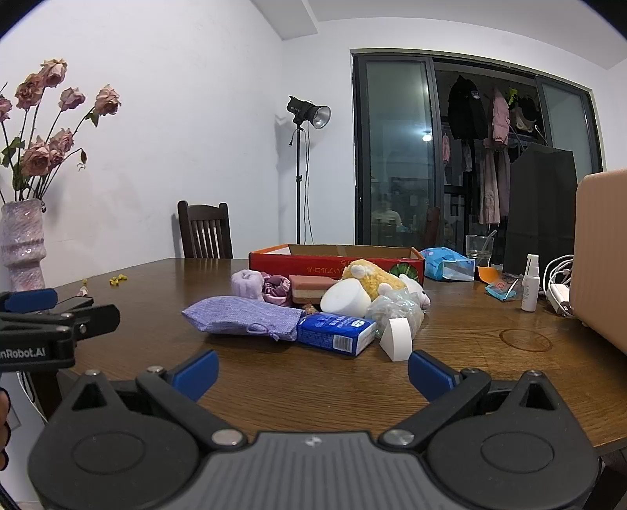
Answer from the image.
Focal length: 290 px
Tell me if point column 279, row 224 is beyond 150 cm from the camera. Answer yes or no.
Yes

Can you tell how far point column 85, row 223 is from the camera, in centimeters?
Approx. 66.7 cm

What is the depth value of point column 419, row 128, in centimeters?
Approx. 191.3 cm

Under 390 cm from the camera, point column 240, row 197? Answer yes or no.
Yes

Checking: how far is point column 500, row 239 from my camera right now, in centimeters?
Approx. 306.4 cm

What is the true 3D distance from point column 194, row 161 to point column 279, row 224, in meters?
Approx. 1.086 m

